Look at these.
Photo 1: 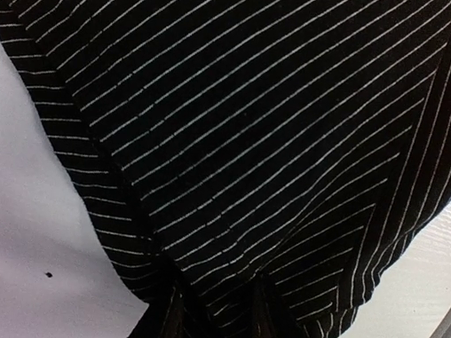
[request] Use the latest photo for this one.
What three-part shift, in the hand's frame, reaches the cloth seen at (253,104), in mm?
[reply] Right 9 millimetres; up 61 millimetres; forward 12 millimetres
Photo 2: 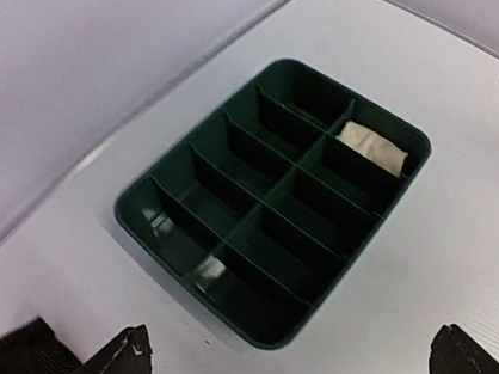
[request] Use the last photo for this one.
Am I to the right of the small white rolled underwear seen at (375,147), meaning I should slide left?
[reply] Nope
